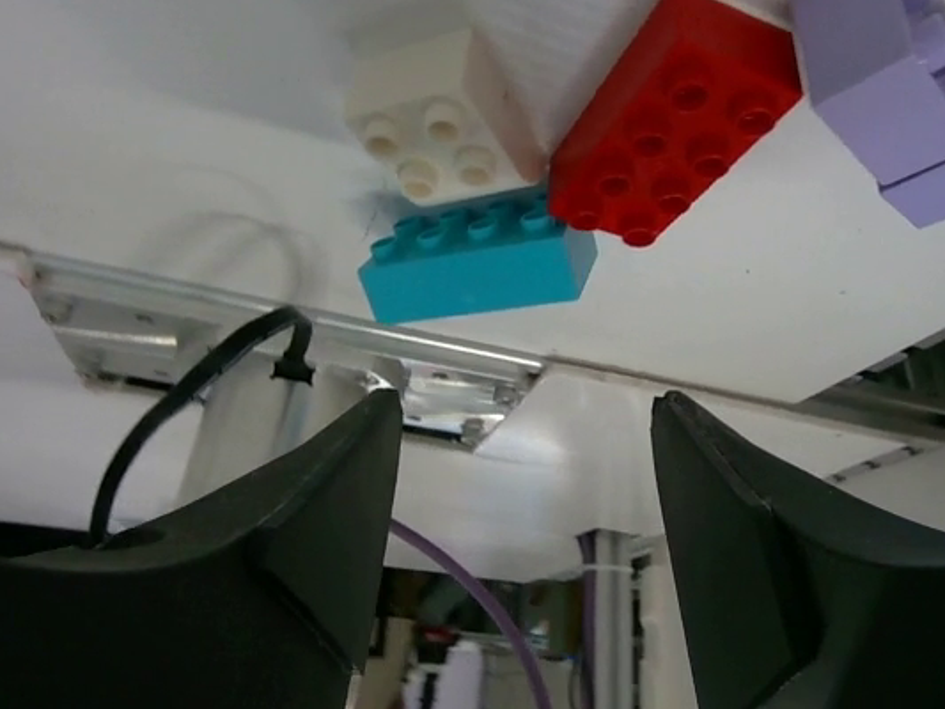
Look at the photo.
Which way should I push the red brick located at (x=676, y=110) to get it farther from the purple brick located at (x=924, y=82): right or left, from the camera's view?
Left.

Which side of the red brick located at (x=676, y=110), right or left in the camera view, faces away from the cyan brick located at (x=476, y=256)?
Right.

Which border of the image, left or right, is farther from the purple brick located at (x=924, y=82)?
Left.

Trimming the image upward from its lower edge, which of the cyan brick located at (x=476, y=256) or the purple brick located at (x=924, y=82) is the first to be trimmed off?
The cyan brick.

